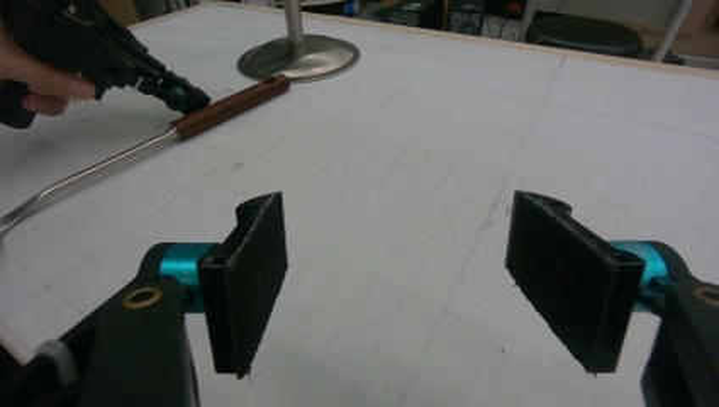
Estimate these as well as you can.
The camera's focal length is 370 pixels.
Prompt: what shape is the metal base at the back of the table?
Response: flat and round, like a disc

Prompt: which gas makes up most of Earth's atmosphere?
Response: nitrogen

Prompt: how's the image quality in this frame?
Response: a bit soft and grainy

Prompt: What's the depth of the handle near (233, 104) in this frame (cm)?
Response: About 33.7cm.

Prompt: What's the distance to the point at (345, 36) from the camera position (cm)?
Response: About 50.6cm.

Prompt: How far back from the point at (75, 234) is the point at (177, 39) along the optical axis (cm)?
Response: About 28.9cm.

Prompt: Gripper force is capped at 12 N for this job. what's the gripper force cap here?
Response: The gripper force is capped at 12 N.

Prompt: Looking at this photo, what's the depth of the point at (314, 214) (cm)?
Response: About 24.1cm.

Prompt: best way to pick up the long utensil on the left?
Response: Grip it around the brown handle and keep the thin metal shaft clear of the table as you lift.

